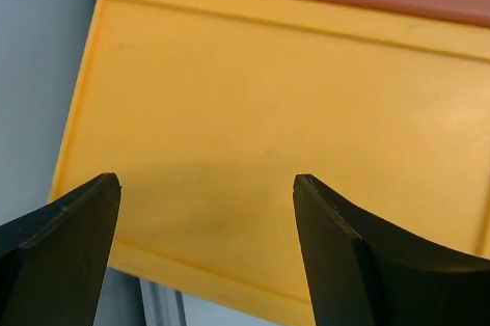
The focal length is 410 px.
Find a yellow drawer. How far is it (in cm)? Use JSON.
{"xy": [216, 92], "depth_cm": 21.4}
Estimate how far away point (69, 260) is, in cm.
10.5
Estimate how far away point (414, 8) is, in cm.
19.2
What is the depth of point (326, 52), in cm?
20.1
